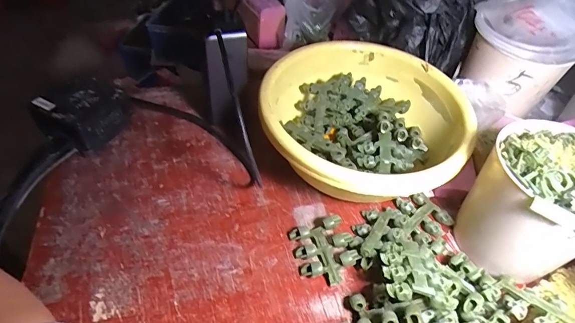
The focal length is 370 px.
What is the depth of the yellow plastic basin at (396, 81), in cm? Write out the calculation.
Endpoints: (259, 118), (476, 118)
Physical size ≈ 24.4 cm
Size in pixels = 476 - 259 = 217 px
Distance = focal length · physical size / size in pixels = 370 · 24.4 / 217 = 41.6 cm
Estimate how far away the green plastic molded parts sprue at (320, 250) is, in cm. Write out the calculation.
Endpoints: (319, 219), (340, 282)
Physical size ≈ 6.5 cm
Size in pixels = √((340 - 319)² + (282 - 219)²) = 66 px
Distance = focal length · physical size / size in pixels = 370 · 6.5 / 66 = 36.4 cm
